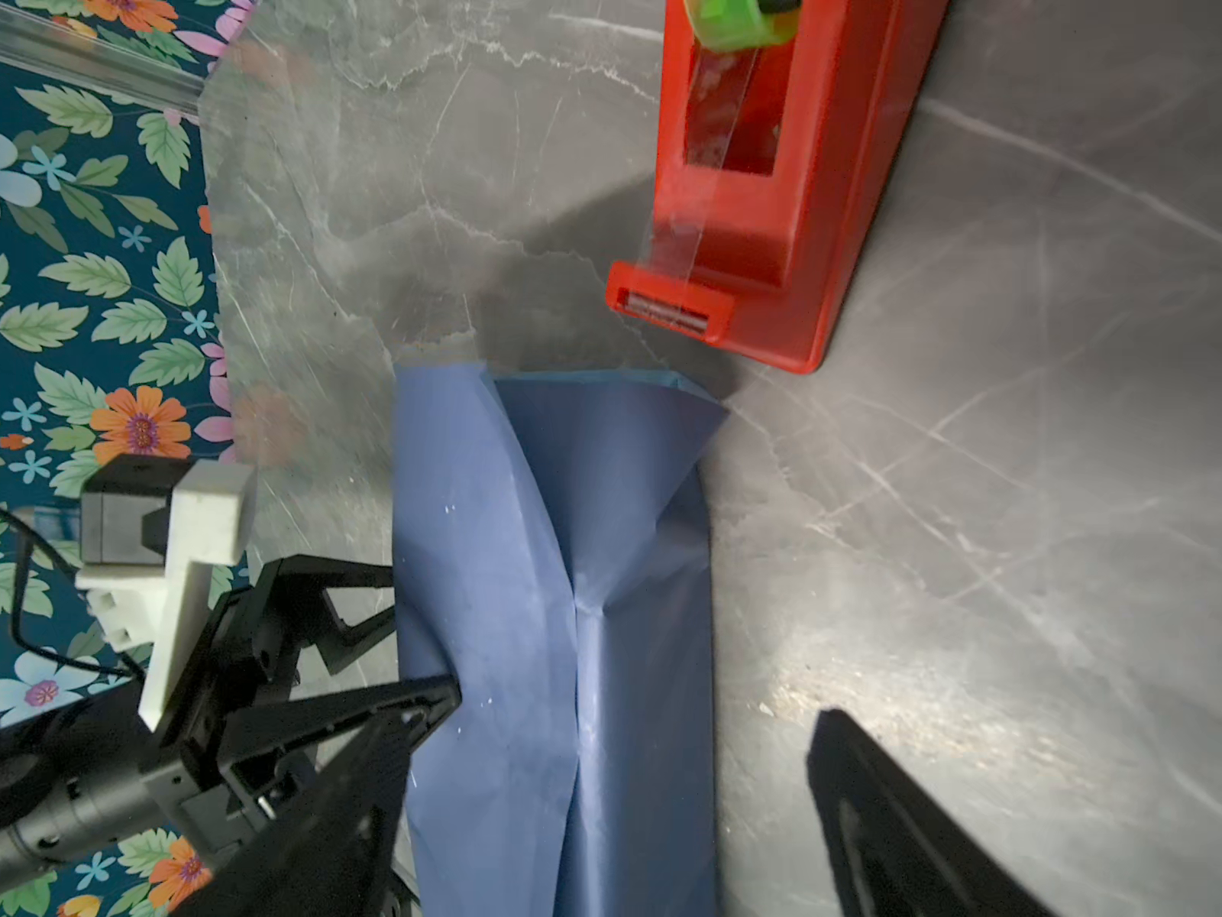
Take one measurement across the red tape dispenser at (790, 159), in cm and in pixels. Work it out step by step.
True size ≈ 7.1 cm
Edges: (659, 115), (883, 191)
Size in pixels = √((883 - 659)² + (191 - 115)²) = 237 px
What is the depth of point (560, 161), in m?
0.252
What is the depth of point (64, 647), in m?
0.565
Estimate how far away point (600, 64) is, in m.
0.232
